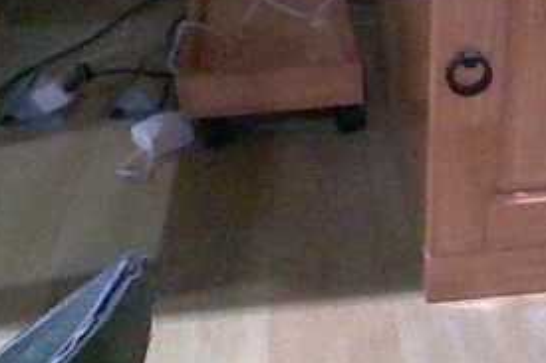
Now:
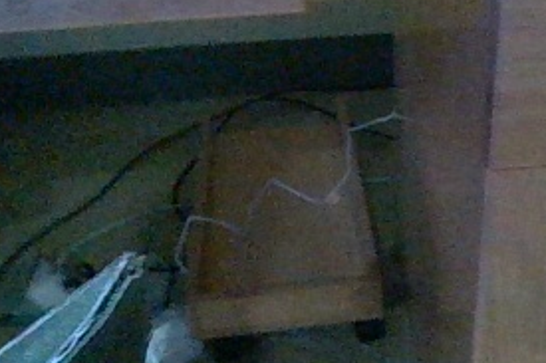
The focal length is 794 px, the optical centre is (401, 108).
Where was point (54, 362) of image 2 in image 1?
on the gripper
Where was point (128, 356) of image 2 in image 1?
on the gripper
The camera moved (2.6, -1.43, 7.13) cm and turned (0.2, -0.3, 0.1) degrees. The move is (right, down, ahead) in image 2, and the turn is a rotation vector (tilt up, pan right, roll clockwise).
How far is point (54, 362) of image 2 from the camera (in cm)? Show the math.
In image 1: it moves with the camera, so can't triangulate
Depth ≈ 7.7 cm
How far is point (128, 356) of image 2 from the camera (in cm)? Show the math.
In image 1: it moves with the camera, so can't triangulate
Depth ≈ 9.2 cm
